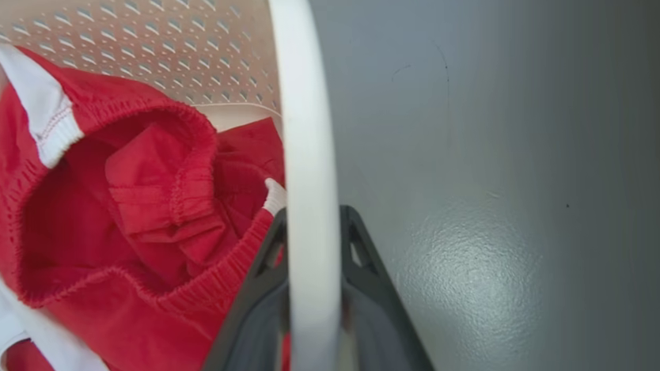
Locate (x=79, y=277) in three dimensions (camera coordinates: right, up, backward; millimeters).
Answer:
(-115, -42, -169)

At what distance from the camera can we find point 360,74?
25.8 centimetres

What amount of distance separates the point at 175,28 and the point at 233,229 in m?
0.103

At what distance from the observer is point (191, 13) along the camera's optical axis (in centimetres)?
17.8

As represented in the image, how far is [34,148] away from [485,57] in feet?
0.838

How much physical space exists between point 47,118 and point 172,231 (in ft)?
0.235

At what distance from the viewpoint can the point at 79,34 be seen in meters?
0.184

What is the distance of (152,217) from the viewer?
16.3 cm

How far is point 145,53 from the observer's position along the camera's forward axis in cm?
19.8

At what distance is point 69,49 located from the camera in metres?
0.189

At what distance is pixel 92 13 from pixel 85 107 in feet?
0.173

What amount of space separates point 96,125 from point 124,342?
0.325ft

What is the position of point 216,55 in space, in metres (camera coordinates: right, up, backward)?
(-0.059, 0.068, -0.197)

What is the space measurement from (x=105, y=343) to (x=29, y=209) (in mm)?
71

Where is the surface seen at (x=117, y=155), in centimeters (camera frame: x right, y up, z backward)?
(-9.5, 1.3, -16.6)

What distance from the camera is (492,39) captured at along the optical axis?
25.4cm

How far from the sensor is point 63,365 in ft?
0.567

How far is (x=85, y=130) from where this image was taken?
154 millimetres
